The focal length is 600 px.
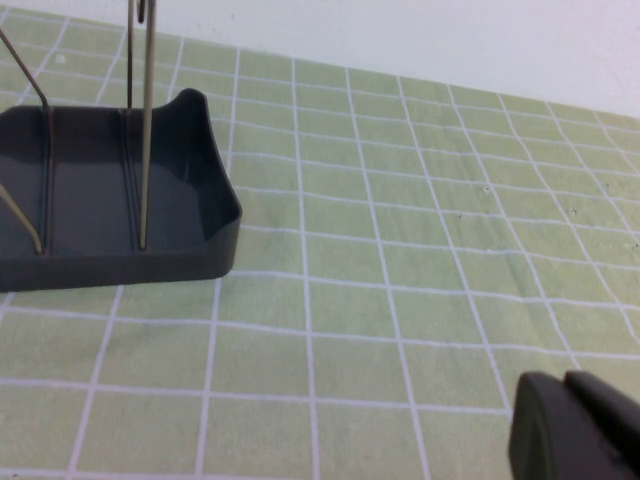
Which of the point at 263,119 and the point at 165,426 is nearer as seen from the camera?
the point at 165,426

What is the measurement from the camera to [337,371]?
306mm

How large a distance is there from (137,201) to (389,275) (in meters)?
0.158

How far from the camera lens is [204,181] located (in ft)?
1.257

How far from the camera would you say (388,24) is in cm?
53.2

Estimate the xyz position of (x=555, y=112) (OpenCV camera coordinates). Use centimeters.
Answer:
(22.3, -13.2, 57.5)

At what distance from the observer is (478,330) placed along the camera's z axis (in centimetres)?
34.8

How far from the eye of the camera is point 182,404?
275mm

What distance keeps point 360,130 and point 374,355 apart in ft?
0.730

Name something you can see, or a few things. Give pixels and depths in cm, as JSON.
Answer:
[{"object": "rack", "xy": [110, 199], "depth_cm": 36.3}]

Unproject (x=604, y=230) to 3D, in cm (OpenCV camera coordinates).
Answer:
(21.0, -1.7, 44.9)

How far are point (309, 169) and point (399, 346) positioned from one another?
157 millimetres

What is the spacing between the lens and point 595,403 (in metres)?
0.100

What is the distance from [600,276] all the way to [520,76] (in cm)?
24.0

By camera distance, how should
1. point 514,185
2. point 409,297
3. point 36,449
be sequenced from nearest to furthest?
point 36,449 → point 409,297 → point 514,185

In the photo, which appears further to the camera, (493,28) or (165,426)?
(493,28)

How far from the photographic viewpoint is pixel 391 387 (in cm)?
30.6

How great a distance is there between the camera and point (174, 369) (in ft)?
0.940
